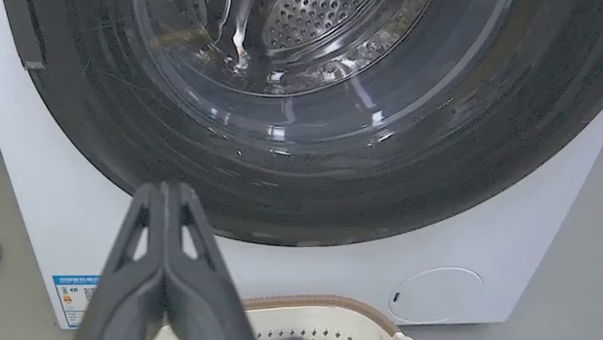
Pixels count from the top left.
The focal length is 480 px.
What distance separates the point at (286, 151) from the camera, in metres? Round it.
0.48 m
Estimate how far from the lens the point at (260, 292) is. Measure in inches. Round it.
24 in
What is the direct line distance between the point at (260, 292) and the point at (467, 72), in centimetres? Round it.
34 cm
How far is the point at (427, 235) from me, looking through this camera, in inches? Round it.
23 in
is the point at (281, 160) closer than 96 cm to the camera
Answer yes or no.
yes
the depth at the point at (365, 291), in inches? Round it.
25 in
